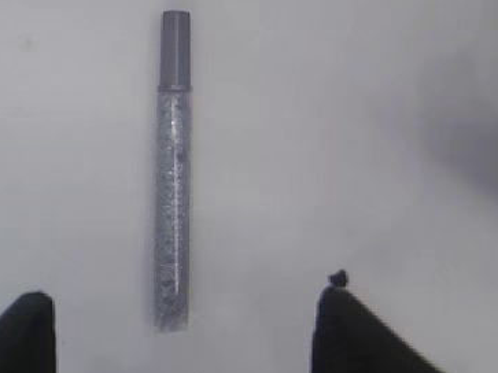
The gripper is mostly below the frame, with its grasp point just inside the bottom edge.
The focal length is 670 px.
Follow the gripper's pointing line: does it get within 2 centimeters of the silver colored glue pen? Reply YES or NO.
YES

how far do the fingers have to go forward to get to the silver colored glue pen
~15.7 centimeters

